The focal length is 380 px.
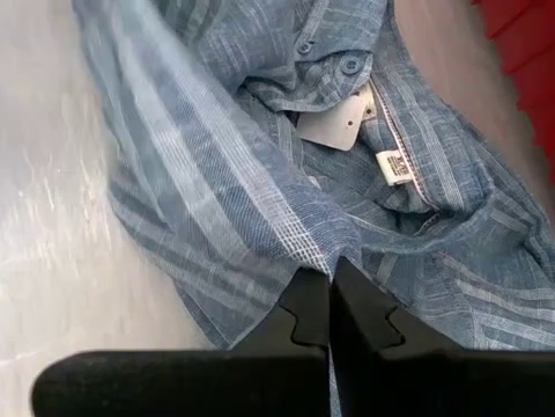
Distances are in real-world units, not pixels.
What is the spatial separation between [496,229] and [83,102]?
0.32 m

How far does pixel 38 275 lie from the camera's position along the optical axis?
265 mm

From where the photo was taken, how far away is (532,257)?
0.889ft

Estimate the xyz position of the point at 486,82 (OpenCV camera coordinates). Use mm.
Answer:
(185, -111, 323)

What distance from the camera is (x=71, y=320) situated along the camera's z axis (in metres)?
0.26

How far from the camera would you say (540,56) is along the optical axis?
26.7cm

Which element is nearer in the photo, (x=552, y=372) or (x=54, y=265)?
(x=552, y=372)

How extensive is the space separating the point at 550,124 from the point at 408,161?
14.2 centimetres

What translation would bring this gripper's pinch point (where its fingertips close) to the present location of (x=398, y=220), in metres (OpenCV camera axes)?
(0.068, -0.011, 0.142)

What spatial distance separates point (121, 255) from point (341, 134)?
6.99 inches

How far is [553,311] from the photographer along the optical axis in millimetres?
245

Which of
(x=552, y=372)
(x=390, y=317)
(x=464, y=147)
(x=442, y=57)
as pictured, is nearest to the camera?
(x=552, y=372)

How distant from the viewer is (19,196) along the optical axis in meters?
0.27

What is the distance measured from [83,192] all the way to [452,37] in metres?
0.33

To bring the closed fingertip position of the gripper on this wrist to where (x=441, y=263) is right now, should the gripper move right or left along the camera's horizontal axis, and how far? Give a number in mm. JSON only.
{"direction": "right", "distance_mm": 102}

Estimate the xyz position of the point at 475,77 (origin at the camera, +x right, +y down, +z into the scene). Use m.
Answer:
(0.176, -0.116, 0.324)

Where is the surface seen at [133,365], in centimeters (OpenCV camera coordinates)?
(-1.3, 1.5, 3.5)

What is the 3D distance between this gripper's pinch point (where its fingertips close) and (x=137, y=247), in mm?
201

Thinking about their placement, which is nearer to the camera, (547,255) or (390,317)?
(390,317)

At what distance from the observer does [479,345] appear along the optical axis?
0.797ft

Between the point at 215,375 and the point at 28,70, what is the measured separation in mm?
326

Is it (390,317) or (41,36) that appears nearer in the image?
(390,317)

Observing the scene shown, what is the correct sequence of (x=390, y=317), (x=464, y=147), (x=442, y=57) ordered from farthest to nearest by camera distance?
(x=442, y=57) > (x=464, y=147) > (x=390, y=317)

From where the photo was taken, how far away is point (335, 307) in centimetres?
8.5

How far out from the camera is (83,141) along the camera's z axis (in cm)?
27.9

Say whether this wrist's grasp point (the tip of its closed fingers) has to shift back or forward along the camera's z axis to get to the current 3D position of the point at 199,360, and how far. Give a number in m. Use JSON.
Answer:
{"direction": "back", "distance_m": 0.074}

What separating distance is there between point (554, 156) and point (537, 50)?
0.272ft
